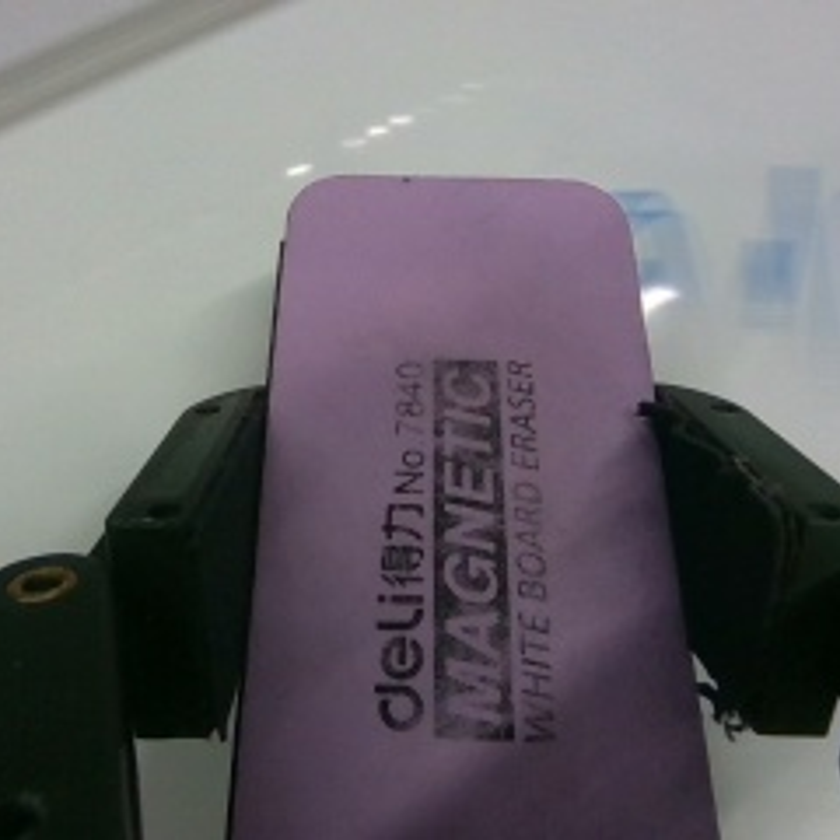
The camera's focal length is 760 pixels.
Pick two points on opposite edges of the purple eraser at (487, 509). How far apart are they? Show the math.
True size ≈ 4.4 cm
Endpoints: (264, 509), (663, 509)
Apparent size = 663 - 264 = 399 px
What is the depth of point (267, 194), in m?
0.152
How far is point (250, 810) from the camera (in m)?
0.071
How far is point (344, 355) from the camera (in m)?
0.091
